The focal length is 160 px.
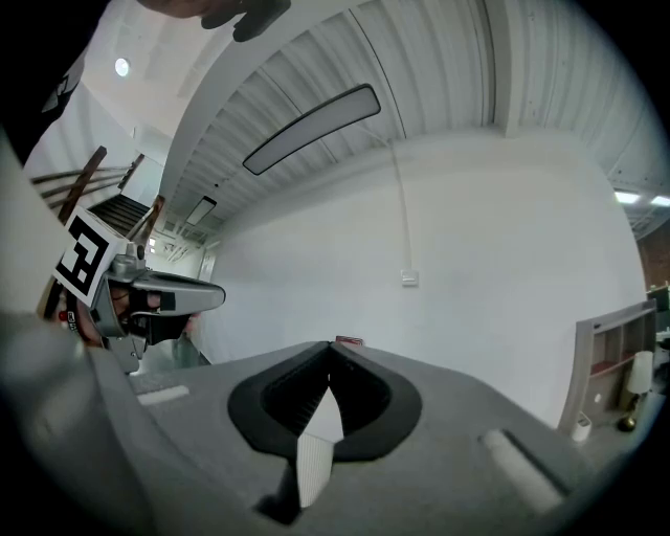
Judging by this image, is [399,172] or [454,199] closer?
[454,199]

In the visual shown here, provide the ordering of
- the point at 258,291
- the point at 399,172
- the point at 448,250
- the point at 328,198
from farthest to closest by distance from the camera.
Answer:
the point at 258,291 > the point at 328,198 > the point at 399,172 > the point at 448,250

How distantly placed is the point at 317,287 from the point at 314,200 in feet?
2.773

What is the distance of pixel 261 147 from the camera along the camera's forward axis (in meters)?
0.999

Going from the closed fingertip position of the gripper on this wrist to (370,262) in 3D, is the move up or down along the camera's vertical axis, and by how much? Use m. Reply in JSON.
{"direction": "up", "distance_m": 0.074}

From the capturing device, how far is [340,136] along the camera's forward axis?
3.917 feet

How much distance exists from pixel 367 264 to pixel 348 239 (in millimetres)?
254

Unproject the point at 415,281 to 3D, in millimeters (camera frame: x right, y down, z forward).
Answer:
(447, 85, 804)

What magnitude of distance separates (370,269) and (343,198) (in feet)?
2.192

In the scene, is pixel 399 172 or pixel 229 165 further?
pixel 229 165

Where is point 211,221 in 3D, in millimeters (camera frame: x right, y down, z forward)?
(-2430, -889, 2685)

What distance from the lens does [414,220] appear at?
3.031 feet

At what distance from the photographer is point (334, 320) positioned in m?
1.027

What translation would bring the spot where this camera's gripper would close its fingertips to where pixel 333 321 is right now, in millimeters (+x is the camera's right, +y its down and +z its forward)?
(11, 326, 922)

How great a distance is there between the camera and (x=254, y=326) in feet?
4.695

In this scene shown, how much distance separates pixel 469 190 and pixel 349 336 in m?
1.219

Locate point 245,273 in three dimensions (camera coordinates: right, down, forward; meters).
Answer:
(-1.040, 0.098, 1.753)

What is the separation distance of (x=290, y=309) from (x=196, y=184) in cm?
227.8

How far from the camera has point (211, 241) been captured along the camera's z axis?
2880 millimetres

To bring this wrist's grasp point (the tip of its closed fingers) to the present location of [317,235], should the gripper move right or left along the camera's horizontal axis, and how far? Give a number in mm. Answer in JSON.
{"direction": "left", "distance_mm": 119}

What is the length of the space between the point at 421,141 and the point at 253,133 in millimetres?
1496

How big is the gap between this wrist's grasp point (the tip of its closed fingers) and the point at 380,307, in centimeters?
86.6

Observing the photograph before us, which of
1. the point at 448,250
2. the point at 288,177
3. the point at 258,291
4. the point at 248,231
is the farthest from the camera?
the point at 248,231

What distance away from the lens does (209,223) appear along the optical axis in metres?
2.651

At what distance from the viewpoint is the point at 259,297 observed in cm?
149.9

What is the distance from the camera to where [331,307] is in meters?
1.066
